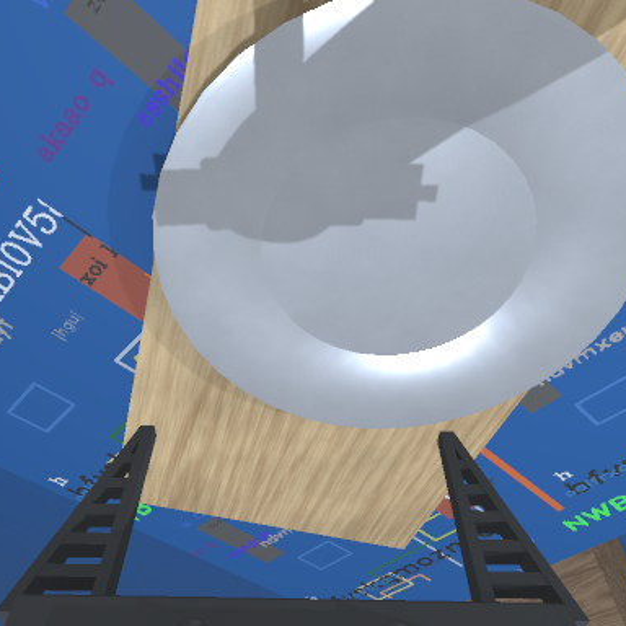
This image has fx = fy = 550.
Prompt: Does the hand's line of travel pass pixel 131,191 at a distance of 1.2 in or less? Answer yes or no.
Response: No.

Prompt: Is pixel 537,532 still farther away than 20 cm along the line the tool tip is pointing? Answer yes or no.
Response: No.

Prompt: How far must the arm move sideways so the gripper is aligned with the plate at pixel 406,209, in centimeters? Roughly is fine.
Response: Right: 5 cm.

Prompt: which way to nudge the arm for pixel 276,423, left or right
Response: Left.

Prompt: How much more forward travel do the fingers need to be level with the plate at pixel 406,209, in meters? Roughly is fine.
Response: 0.13 m.

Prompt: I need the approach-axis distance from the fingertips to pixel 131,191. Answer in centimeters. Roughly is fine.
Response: 13 cm.

